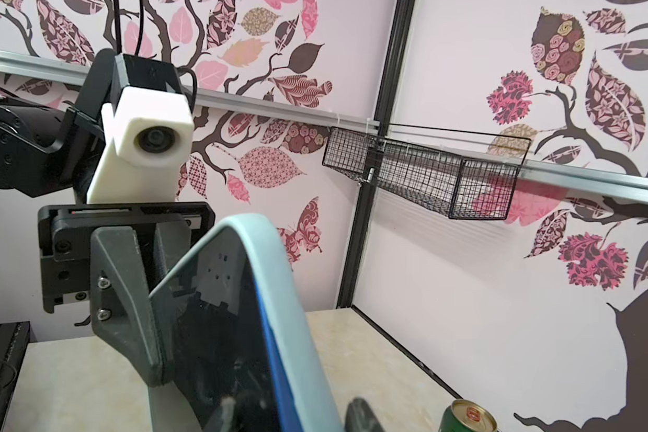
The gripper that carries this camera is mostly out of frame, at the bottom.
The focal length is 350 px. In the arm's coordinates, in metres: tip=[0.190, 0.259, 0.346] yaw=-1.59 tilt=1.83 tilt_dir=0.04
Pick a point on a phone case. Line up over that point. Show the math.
Phone case: pixel (316, 371)
Spot straight below the gripper: below the image
Gap right in the image ≈ 0.003 m
Gap up in the image ≈ -0.012 m (measured parallel to the ground, though from here the point appears above the landing spot)
Image right, in the arm's axes = (cos(yaw), sin(yaw)) = (cos(-1.59), sin(-1.59)) = (-0.019, -1.000)
Image up, in the arm's axes = (-sin(yaw), cos(yaw)) = (1.000, -0.019)
Move = gap right × image right + gap up × image up = 0.003 × (-0.019, -1.000) + (-0.012) × (1.000, -0.019) = (-0.012, -0.003) m
Goal = tip + move = (0.190, 0.259) + (-0.012, -0.003) = (0.178, 0.256) m
Distance to move = √((-0.012)² + (-0.003)²) = 0.012 m
Lined up already (within 0.02 m)? 0.012 < 0.02, so yes
